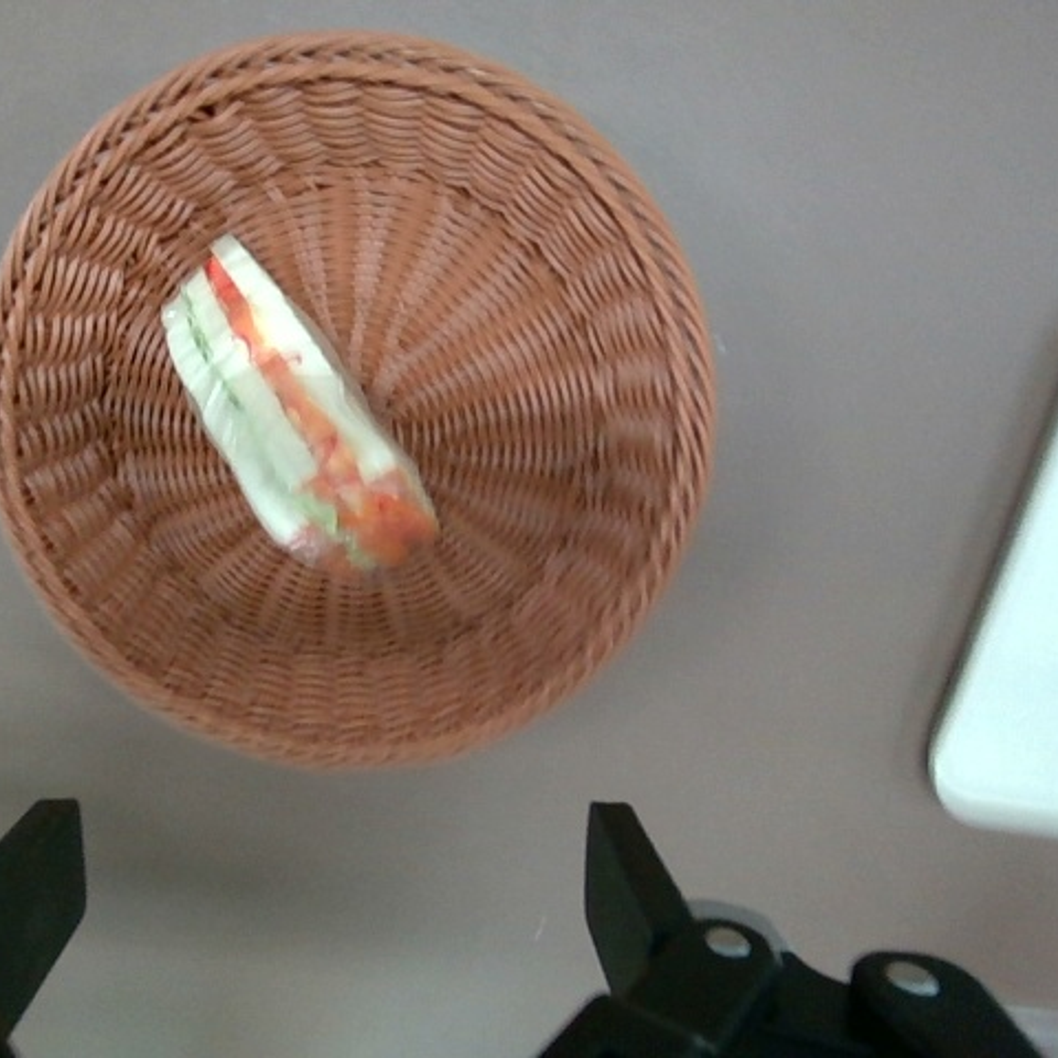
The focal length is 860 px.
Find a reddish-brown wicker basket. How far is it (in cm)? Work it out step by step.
Position in the image: (576, 331)
Edges: (86, 139), (605, 658)
Apparent size = √((605 − 86)² + (658 − 139)²) = 734 px
Physical size ≈ 28.7 cm
Distance = focal length × physical size ÷ apparent size = 860 × 28.7 ÷ 734 = 33.6 cm
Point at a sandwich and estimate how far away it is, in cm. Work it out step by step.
Position in the image: (300, 422)
Edges: (225, 460), (345, 374)
Apparent size = √((345 − 225)² + (460 − 374)²) = 148 px
Physical size ≈ 5.3 cm
Distance = focal length × physical size ÷ apparent size = 860 × 5.3 ÷ 148 = 30.8 cm
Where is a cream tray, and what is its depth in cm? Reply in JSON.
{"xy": [1039, 664], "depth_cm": 42.1}
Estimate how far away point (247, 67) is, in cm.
30.1
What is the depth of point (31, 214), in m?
0.315
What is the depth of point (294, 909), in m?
0.480
